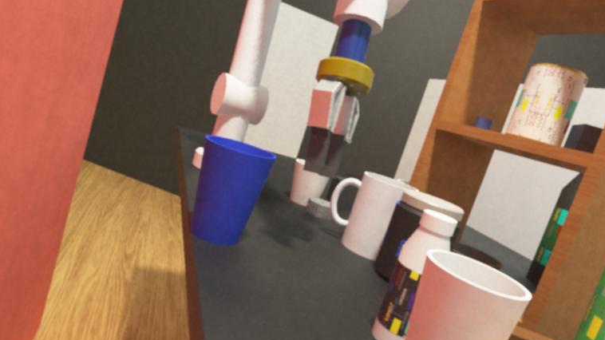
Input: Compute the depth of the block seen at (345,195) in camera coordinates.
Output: 34.3 inches
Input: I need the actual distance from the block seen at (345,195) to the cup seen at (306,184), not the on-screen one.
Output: 4.7 inches
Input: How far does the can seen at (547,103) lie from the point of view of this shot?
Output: 21.8 inches
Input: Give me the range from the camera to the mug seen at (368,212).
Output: 23.8 inches
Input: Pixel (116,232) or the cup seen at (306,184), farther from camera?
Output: Pixel (116,232)
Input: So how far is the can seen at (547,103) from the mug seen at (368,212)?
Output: 11.3 inches
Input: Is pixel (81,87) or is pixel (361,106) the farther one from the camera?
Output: Pixel (361,106)
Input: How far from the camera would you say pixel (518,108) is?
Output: 23.1 inches
